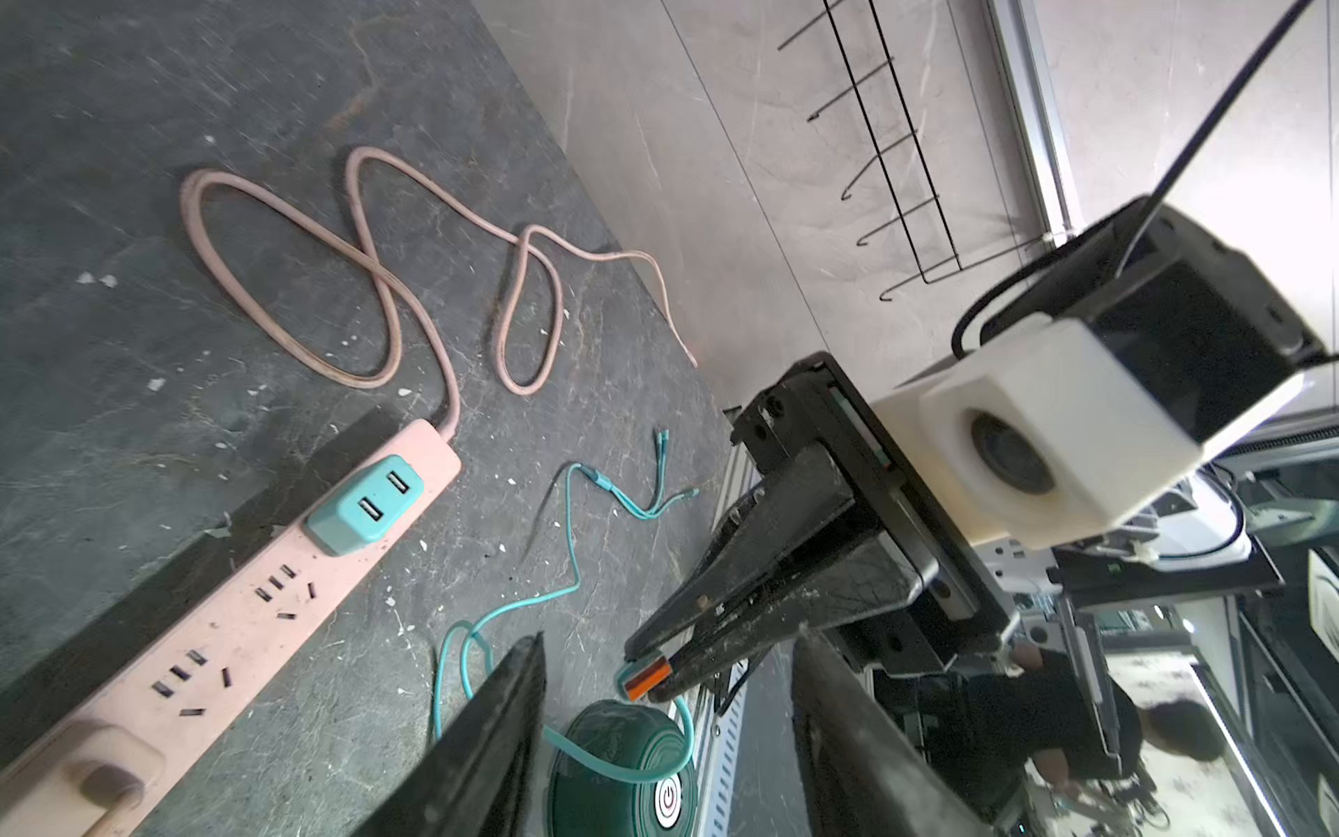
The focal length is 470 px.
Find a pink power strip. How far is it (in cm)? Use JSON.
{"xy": [150, 722], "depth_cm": 18.3}
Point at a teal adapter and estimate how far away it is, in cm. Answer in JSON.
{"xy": [351, 521], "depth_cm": 22.0}
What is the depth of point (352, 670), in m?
0.26
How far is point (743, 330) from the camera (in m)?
0.74
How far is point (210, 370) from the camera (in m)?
0.25
